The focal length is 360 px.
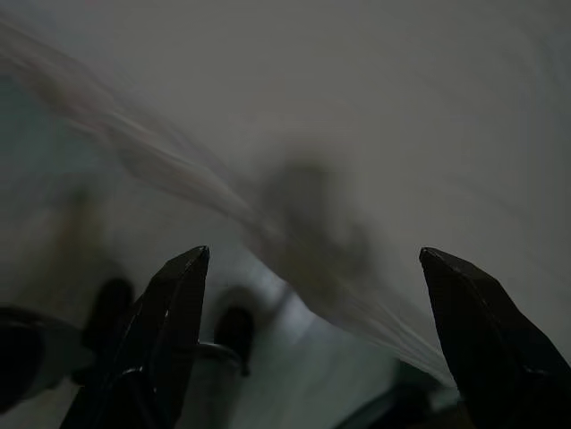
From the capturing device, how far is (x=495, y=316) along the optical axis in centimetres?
7.5

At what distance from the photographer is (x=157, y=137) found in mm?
282

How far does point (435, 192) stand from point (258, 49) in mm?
170

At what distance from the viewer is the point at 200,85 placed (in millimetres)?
269

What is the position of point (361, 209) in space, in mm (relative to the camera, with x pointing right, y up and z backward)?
(54, 4, -260)

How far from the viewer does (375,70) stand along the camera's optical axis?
27.8cm

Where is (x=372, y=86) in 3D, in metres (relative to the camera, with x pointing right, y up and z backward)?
(0.066, 0.098, -0.275)

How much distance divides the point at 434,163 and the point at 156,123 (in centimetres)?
21.1

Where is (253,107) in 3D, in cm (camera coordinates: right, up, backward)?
(-2.3, 7.9, -26.7)

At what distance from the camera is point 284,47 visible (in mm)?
276

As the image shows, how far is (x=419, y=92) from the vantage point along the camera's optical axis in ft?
0.909

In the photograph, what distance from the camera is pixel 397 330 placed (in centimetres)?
27.4

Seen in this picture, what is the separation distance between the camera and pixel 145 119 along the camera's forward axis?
0.280m

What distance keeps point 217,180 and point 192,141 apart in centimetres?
3.4

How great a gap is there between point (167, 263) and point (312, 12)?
257 millimetres

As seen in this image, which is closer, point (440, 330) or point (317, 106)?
point (440, 330)

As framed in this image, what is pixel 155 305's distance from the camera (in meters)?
0.078

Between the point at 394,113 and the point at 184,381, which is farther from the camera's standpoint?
the point at 394,113

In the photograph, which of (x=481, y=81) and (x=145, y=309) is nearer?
(x=145, y=309)

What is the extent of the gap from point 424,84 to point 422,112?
24mm
